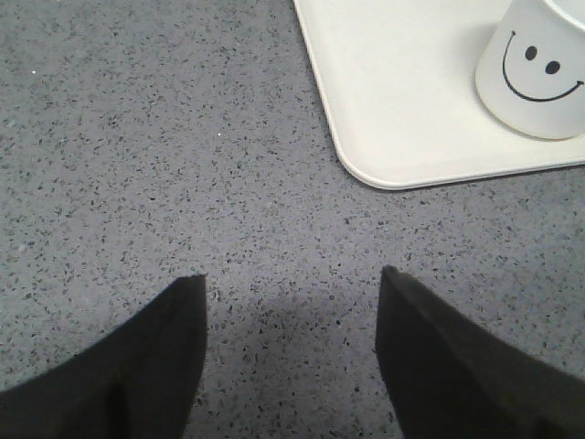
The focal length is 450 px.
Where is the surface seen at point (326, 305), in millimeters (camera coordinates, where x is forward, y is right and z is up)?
(241, 18, -57)

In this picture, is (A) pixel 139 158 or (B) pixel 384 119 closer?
(A) pixel 139 158

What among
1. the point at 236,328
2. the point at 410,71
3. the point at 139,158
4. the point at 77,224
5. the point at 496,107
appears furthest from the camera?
the point at 410,71

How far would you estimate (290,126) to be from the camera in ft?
0.973

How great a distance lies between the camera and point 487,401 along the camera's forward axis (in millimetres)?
68

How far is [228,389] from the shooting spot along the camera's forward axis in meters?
0.217

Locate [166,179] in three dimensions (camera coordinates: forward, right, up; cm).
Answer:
(27.0, -7.6, 1.2)

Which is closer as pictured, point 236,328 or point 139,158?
point 236,328

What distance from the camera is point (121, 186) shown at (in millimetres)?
266

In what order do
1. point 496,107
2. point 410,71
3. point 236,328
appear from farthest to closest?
point 410,71
point 496,107
point 236,328

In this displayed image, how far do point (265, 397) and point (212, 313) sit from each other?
4.9cm

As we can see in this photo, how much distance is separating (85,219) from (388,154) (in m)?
0.187

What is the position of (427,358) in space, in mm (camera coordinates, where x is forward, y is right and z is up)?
(88, 26, -31)

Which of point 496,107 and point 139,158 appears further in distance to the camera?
point 496,107

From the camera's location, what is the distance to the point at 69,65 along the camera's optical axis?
30.7 centimetres

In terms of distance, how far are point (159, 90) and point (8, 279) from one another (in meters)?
0.146

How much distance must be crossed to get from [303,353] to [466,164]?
16.0 centimetres

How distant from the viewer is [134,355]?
0.079 m

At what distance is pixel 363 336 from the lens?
0.234 m

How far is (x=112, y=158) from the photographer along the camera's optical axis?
0.900ft

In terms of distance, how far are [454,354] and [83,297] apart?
8.17 inches

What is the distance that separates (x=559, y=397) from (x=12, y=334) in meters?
0.239

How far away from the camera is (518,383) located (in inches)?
2.69
